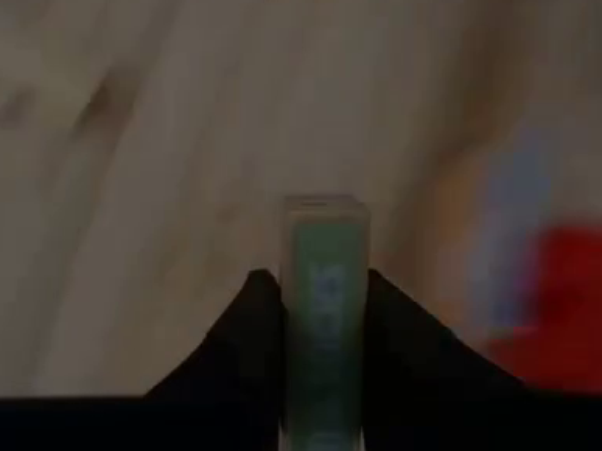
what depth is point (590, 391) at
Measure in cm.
The camera is 18.8 cm from point (590, 391).

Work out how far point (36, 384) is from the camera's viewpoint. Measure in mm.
Around 200 mm.

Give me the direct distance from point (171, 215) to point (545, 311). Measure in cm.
About 14.5 cm.

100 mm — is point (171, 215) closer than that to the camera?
no

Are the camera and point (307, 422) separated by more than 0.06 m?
yes

